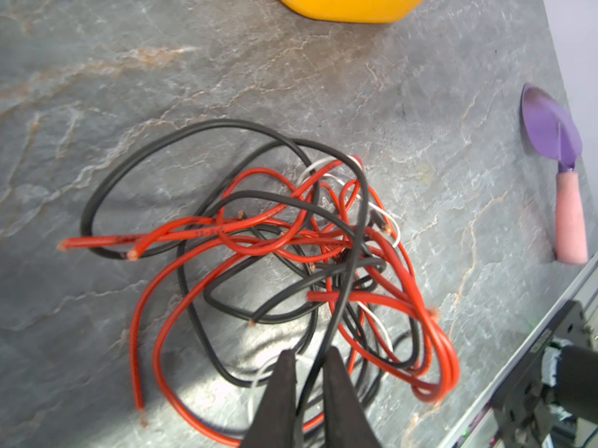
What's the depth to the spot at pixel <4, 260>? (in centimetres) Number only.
11
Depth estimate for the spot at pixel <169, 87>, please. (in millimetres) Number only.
135
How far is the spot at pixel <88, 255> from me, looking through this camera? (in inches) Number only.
5
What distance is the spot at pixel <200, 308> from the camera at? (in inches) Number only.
5
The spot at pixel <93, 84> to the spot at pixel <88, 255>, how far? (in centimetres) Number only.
8
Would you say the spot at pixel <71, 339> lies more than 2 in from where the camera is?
yes
